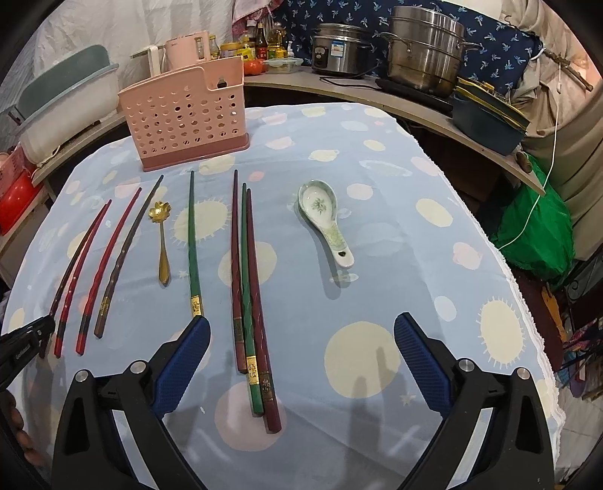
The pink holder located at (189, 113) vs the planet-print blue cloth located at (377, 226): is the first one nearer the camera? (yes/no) no
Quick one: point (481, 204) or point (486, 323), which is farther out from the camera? point (481, 204)
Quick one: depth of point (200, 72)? approx. 21.1 centimeters
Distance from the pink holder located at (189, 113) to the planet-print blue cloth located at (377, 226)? approx. 28.7 centimeters
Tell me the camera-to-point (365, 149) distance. approx. 31.5 centimeters
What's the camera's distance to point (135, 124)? approx. 23.8 centimeters
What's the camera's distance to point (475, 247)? approx. 20.2 centimeters
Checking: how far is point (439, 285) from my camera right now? approx. 17.3 centimeters
